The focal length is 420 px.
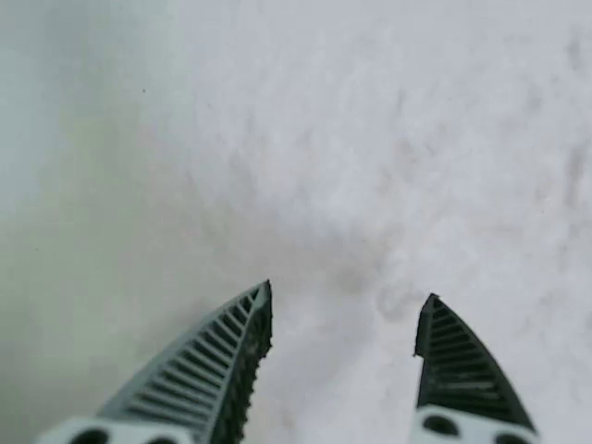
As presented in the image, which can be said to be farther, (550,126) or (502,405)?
(550,126)

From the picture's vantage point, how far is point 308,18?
14.2 cm

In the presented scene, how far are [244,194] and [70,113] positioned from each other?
7.0 cm

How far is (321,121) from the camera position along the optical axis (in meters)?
0.142

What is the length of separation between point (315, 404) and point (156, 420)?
76mm

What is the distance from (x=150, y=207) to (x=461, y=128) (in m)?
0.108

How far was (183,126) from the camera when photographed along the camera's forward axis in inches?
5.80

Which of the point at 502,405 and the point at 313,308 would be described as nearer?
the point at 502,405

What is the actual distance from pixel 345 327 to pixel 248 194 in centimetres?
5.6

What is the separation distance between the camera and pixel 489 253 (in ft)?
0.445

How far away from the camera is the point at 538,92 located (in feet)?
0.438

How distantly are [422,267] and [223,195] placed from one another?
0.071 meters

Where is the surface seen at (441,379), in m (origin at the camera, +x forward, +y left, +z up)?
(0.095, -0.035, -0.037)

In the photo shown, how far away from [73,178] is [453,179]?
0.131 m

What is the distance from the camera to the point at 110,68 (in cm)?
15.0

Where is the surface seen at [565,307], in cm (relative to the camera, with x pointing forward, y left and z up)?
(13.2, -8.7, -2.8)

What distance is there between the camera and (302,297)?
0.469 ft

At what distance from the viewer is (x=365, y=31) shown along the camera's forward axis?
13.9 cm

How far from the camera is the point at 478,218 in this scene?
136mm

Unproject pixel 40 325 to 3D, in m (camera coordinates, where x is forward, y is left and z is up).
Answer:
(0.154, 0.090, -0.040)

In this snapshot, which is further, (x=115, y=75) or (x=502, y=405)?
(x=115, y=75)
